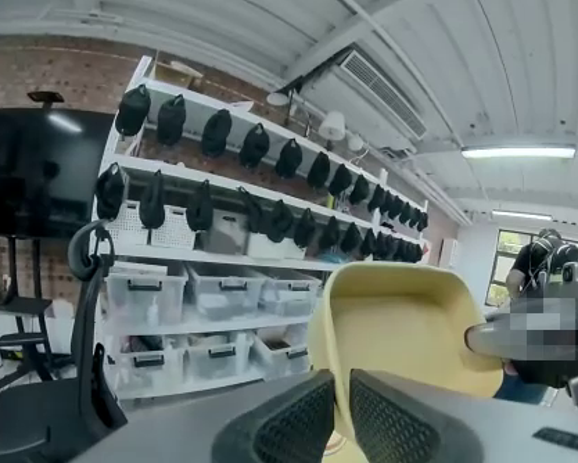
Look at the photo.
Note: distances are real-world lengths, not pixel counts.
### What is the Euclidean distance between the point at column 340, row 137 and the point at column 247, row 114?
80 centimetres

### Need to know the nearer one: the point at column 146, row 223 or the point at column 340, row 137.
The point at column 146, row 223

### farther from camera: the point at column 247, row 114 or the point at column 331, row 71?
The point at column 331, row 71

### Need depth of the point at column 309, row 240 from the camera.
147 centimetres

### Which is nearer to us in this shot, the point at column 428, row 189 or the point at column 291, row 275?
The point at column 291, row 275

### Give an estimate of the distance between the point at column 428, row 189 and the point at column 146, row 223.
384 centimetres

